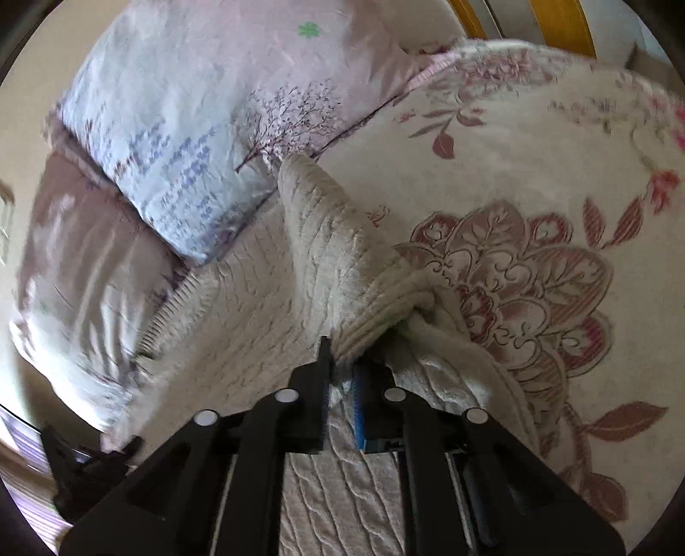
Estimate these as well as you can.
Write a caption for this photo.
A black gripper pinches a cream cable-knit garment lying on a patterned bed cover near some pillows.

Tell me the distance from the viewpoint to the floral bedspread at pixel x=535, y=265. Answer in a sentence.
I'd say 9.5cm.

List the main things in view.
Gripper, knitted garment, pillows, floral bed cover

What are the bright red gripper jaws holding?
The gripper jaws are black, not bright red, and they are holding a cream knitted garment.

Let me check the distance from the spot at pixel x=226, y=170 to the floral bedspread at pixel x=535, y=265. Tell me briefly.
Somewhere around 28.4cm.

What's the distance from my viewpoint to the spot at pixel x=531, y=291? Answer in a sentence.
It's roughly 9.1cm from the lens.

